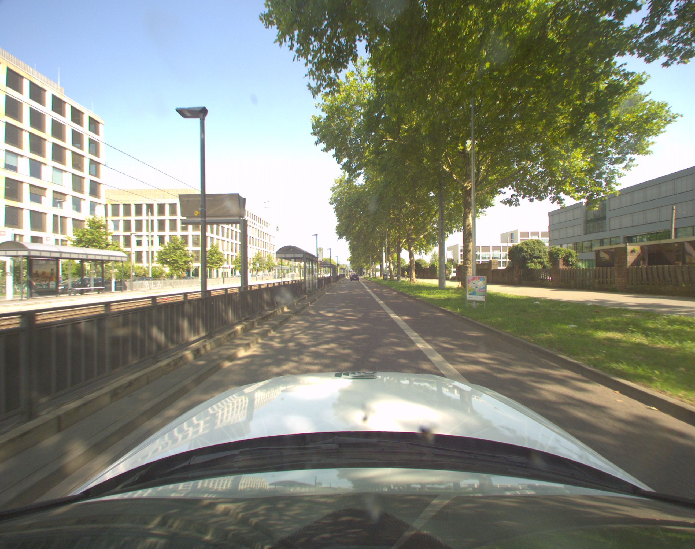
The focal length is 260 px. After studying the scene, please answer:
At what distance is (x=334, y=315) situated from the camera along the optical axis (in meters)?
9.72

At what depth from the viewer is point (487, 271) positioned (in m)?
29.8

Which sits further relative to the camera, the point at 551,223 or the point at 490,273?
the point at 551,223

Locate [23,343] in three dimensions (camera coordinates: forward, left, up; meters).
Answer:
(4.59, 5.81, -1.23)

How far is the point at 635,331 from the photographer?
18.6ft

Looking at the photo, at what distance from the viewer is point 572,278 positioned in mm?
18183

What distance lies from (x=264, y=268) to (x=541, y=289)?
73.8 m

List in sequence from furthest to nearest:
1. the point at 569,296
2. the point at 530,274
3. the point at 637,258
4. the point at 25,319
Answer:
the point at 530,274
the point at 637,258
the point at 569,296
the point at 25,319

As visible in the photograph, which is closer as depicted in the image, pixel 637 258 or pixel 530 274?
pixel 637 258

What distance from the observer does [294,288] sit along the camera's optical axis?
41.3 feet

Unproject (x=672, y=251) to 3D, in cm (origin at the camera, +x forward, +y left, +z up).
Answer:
(1343, -1653, 110)

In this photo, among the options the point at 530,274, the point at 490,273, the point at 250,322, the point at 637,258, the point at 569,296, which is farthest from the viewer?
the point at 490,273

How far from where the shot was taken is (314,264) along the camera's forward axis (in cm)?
1902

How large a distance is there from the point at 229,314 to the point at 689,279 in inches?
750

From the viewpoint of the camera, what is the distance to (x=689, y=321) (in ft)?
21.7

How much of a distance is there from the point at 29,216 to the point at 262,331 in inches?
2154

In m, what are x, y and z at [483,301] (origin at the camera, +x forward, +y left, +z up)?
(11.40, -5.76, -1.24)

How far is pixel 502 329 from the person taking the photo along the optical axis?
615 cm

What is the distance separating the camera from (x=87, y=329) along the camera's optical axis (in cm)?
573

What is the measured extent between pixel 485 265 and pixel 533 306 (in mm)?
23175

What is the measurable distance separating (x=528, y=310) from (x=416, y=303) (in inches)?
181

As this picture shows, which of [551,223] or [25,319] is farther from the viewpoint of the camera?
[551,223]

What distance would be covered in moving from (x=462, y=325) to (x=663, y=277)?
44.4 feet
